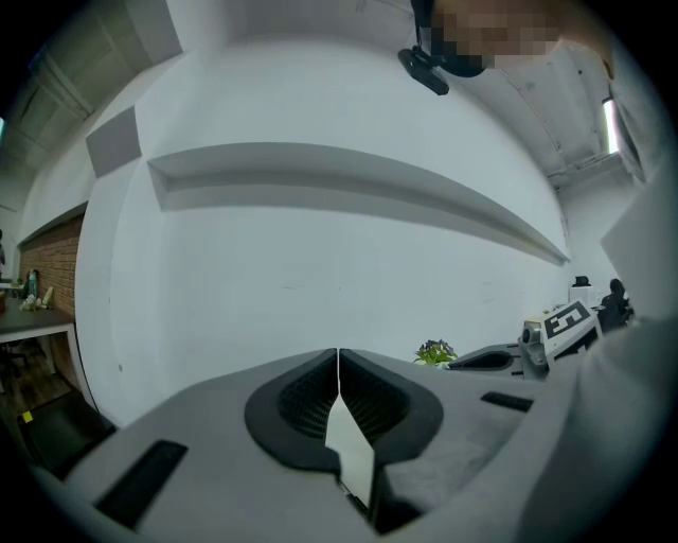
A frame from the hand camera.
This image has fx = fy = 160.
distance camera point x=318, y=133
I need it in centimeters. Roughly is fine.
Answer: 43 centimeters from the camera.
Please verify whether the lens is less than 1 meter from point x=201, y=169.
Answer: Yes.
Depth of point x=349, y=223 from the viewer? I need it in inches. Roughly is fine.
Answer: 24 inches, roughly.
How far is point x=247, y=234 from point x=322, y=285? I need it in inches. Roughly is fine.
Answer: About 13 inches, straight-line.
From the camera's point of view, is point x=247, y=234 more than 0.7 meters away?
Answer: No.
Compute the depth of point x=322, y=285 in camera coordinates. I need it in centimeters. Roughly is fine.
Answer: About 56 centimeters.
